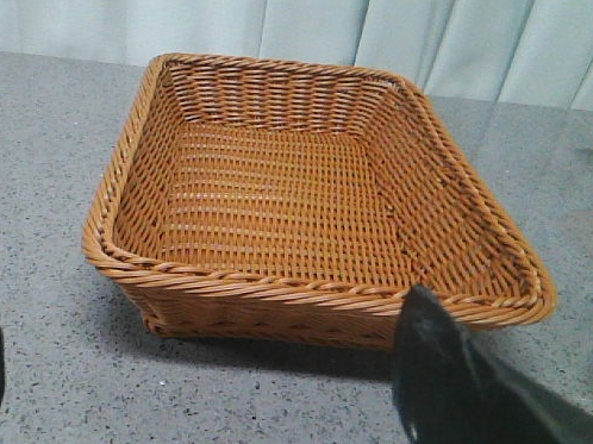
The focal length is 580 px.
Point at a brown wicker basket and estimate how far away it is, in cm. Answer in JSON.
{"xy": [276, 198], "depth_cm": 45.2}
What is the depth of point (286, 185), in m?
0.47
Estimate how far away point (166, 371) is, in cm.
30.8
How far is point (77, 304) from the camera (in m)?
0.34
